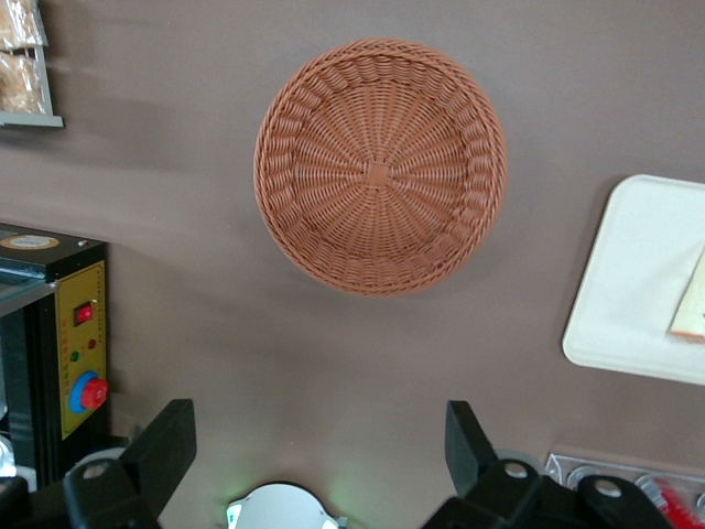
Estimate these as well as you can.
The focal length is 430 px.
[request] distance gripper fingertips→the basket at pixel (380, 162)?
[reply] approx 41.5 cm
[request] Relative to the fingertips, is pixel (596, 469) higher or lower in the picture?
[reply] lower
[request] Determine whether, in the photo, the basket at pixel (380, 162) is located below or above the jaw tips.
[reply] above
